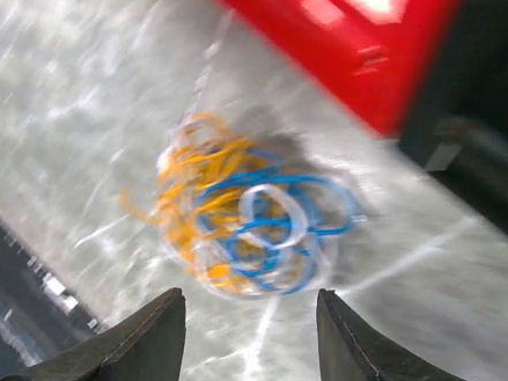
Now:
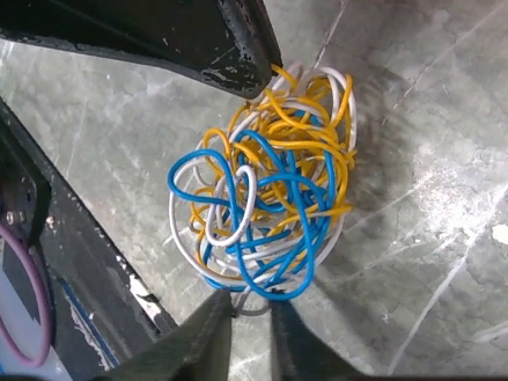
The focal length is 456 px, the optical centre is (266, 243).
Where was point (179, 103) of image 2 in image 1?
[82, 126]
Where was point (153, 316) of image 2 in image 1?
[70, 309]
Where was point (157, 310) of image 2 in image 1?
[75, 303]
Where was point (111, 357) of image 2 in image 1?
[31, 351]
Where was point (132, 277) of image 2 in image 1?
[48, 275]
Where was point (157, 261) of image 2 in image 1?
[71, 261]
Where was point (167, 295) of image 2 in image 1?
[82, 290]
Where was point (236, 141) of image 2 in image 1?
moved
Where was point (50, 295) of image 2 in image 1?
out of view
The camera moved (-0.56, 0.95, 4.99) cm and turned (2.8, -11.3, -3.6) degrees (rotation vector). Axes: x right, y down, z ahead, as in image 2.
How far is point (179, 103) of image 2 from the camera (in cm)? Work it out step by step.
Same point in image 1: (82, 126)
Lens distortion: small
Corrected for the turn = (82, 126) rotated by (-2.8, 11.3, 3.6) degrees = (188, 147)
Shift in y = 147 - 103 = 44 px
Pixels from centre = 147 - 243 = -96 px
Depth = (focal length * move down - pixels from centre * move ahead) / shift = (456 * 0.95 - (-96) * 4.99) / 44 = (433.2 - (-479.04)) / 44 = 912.24 / 44 = 20.7 cm
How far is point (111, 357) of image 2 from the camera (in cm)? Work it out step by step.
Same point in image 1: (31, 351)
Lens distortion: small
Corrected for the turn = (31, 351) rotated by (-2.8, 11.3, 3.6) degrees = (127, 354)
Shift in x = 127 - 111 = 16 px
Pixels from centre = 127 - 266 = -139 px
Depth = (focal length * move right - pixels from centre * move ahead) / shift = (456 * (-0.56) - (-139) * 4.99) / 16 = (-255.36 - (-693.61)) / 16 = 438.25 / 16 = 27.4 cm
